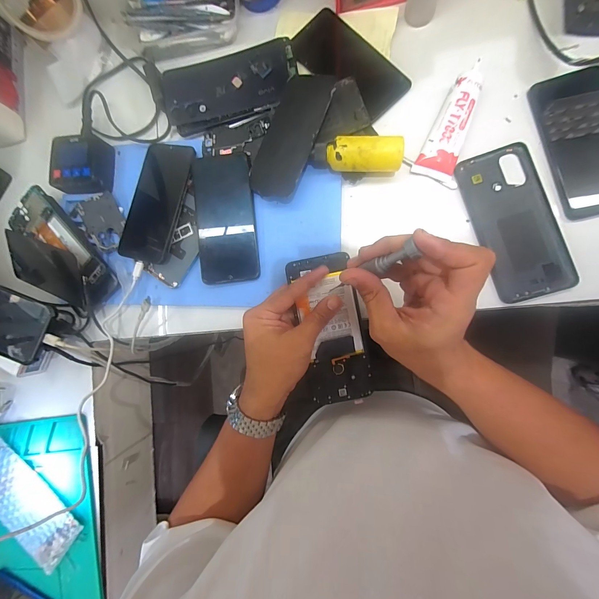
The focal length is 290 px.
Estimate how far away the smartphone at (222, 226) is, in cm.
36.0
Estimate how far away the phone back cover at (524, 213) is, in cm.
32.1
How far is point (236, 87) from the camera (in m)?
0.367
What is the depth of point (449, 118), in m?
0.317
